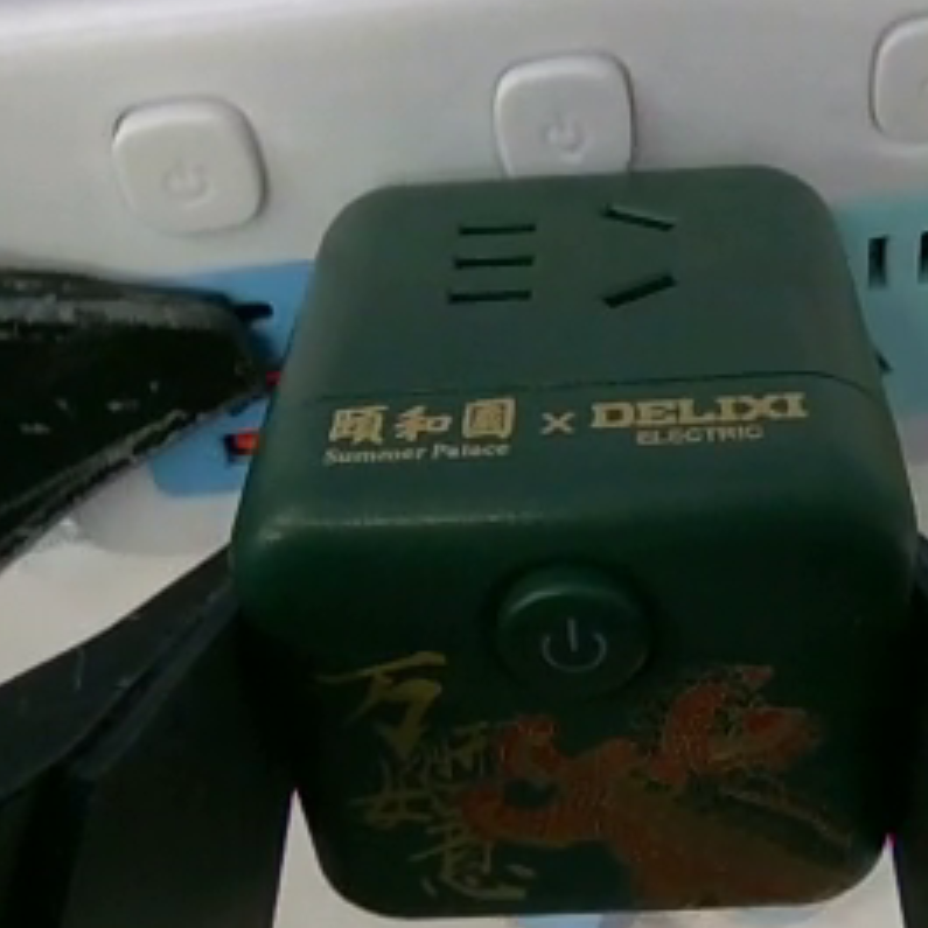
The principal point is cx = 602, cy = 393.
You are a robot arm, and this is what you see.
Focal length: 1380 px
Operator: Give the dark green cube plug's coordinates in the camera frame, in inches, with axes x right, y up, z backward.
Robot: (-0.1, -0.5, -4.3)
